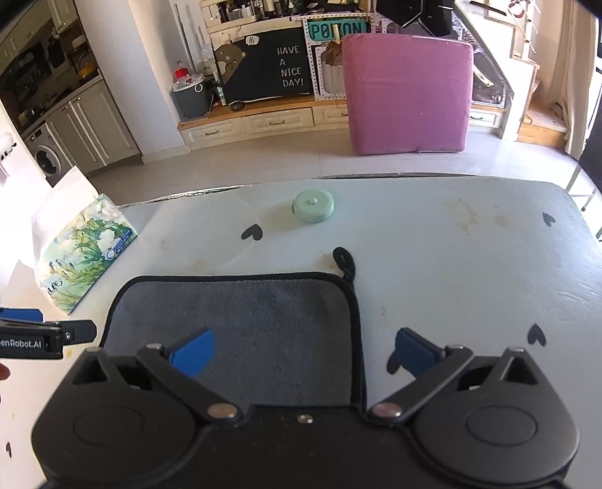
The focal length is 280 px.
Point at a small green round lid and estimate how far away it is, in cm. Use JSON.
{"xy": [314, 204], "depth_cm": 33.4}
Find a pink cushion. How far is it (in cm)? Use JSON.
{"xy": [408, 87], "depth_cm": 122.2}
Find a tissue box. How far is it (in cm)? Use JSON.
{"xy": [88, 245], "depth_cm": 29.5}
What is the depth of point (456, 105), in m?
1.27
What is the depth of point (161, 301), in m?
0.29
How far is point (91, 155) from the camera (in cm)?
183.4
